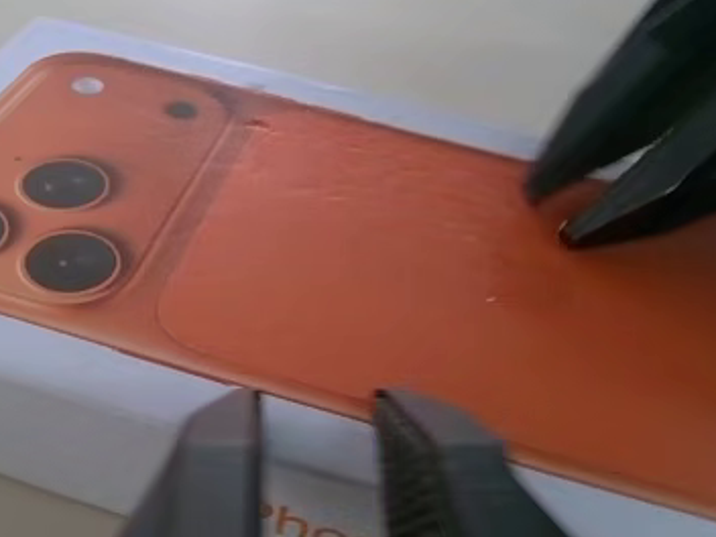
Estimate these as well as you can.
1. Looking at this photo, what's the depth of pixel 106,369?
Estimated at 10.7 centimetres.
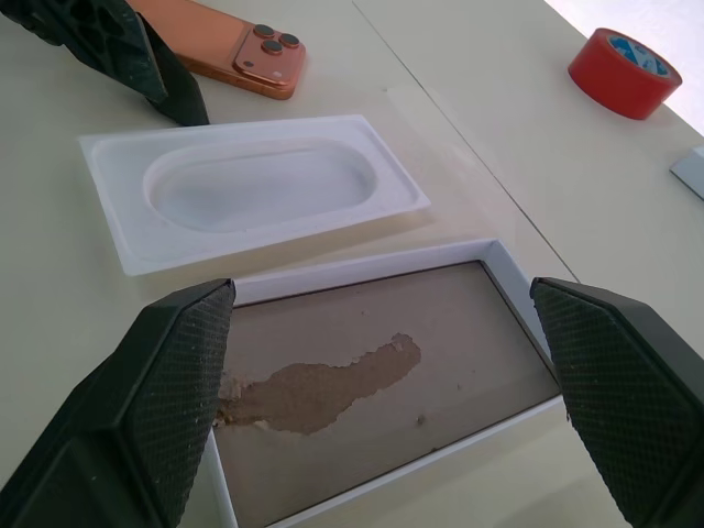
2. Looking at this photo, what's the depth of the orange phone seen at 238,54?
Estimated at 30.1 centimetres.
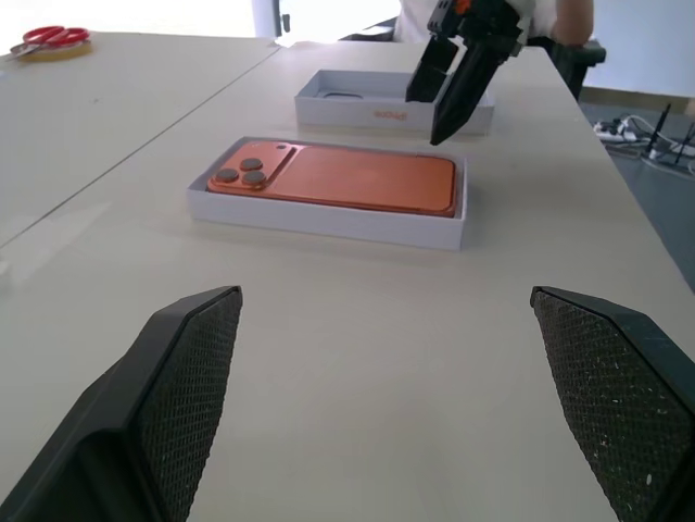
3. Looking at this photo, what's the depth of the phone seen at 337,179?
Estimated at 28.0 centimetres.
